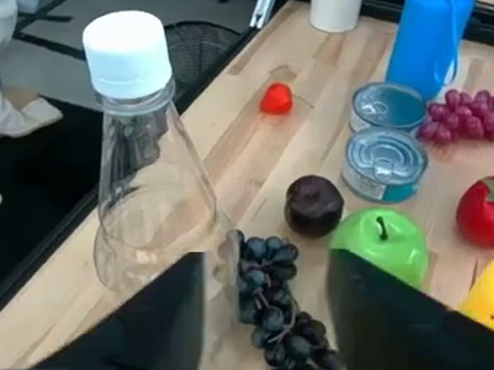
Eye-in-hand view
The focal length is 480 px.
From the camera's view, does the gripper sit left or right of the white cap located at x=124, y=37?
[a] right
[b] left
[a] right
Would the gripper fingertips overshoot the white cap located at x=124, y=37 given a forward move of 20 cm?
[a] Yes
[b] No
[a] Yes
